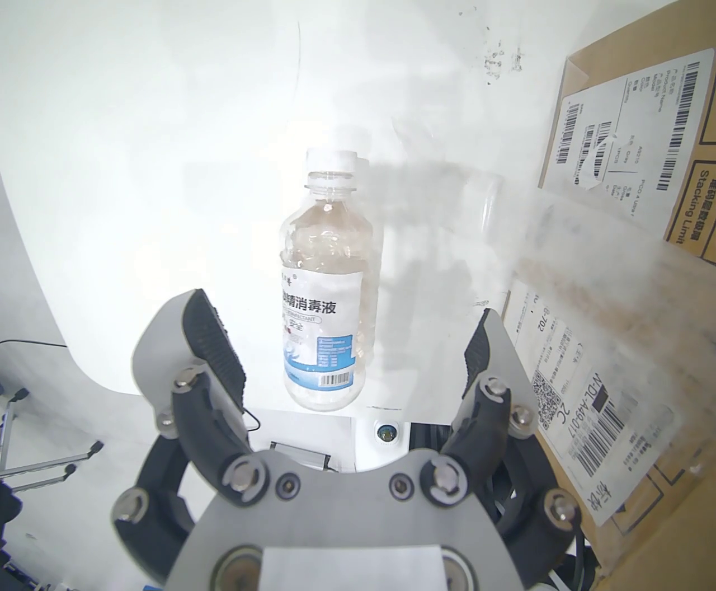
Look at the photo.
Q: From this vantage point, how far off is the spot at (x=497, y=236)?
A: 20.2 centimeters.
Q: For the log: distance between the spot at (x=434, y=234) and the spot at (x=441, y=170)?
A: 4.5 centimeters.
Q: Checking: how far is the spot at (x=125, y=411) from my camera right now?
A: 118.1 centimeters.
